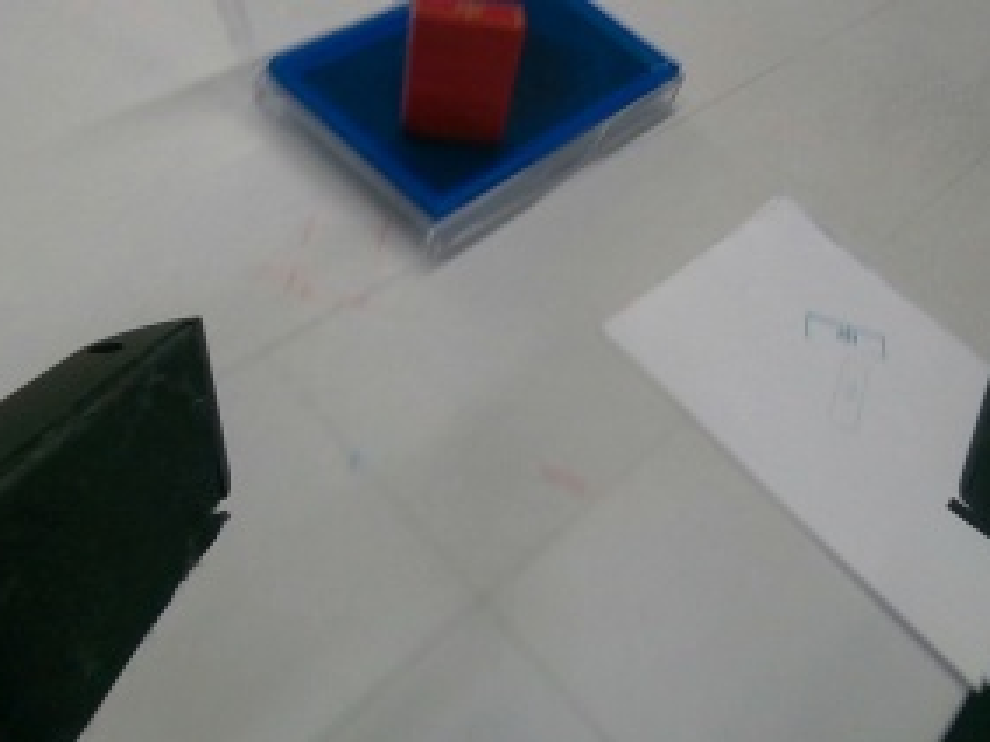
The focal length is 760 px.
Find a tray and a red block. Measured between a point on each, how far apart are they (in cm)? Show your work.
Tray: at (327, 106), depth ≈ 24.4 cm
Red block: at (463, 64), depth ≈ 23.2 cm
Difference across the image ≈ 4.6 cm
Depth difference = 24.4 − 23.2 = 1.2 cm
Distance = √(difference across the image² + depth difference²) = √(4.6² + 1.2²) = 4.8 cm
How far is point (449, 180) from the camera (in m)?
0.24
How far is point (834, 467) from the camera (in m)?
0.23
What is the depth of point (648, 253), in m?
0.26
